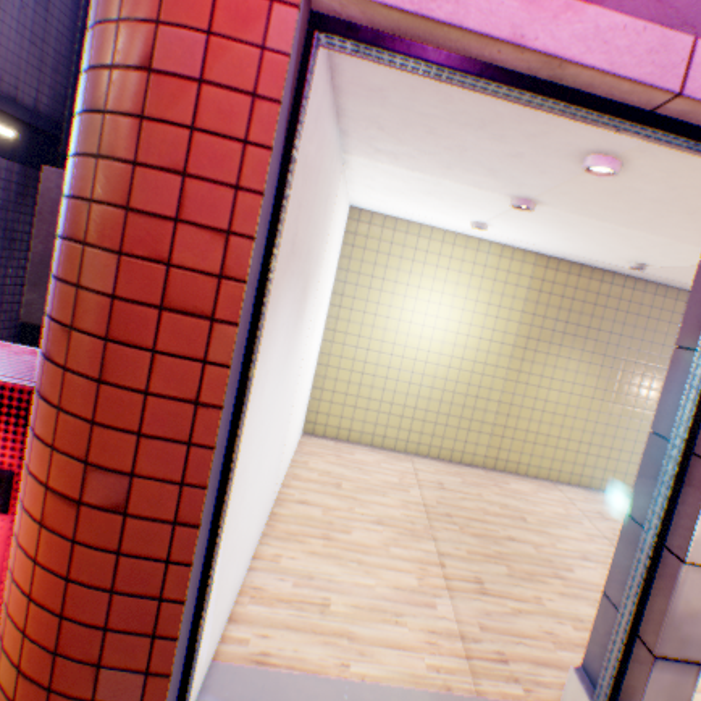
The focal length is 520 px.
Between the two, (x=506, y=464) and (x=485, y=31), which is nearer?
(x=485, y=31)

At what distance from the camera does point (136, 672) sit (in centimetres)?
263

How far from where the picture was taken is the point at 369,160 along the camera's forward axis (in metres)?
5.80

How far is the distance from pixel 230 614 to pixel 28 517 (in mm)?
2454

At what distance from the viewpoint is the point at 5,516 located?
323cm

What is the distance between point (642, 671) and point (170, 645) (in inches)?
100

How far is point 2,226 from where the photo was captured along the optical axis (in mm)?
8191

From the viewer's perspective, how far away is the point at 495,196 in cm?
591

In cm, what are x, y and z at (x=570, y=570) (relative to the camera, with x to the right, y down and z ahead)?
(294, 293, 650)

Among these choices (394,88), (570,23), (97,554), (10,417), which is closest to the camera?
(570,23)

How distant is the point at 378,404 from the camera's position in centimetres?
1009

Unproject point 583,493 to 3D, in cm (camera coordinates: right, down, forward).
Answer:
(469, 287, 979)

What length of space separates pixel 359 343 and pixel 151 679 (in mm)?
7612

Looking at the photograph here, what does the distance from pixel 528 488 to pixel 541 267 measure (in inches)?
168

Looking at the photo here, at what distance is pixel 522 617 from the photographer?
17.3 feet

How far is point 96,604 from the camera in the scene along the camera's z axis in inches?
102

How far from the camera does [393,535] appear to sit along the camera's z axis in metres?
6.64

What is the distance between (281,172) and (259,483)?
3005 millimetres

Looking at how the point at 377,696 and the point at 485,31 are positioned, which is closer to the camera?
the point at 485,31

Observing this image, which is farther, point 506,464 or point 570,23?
point 506,464

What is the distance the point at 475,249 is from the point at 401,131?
5.57 meters

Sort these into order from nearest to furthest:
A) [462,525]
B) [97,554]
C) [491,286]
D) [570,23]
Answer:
[570,23]
[97,554]
[462,525]
[491,286]

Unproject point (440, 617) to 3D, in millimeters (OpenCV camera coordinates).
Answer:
(920, 2683, 5069)
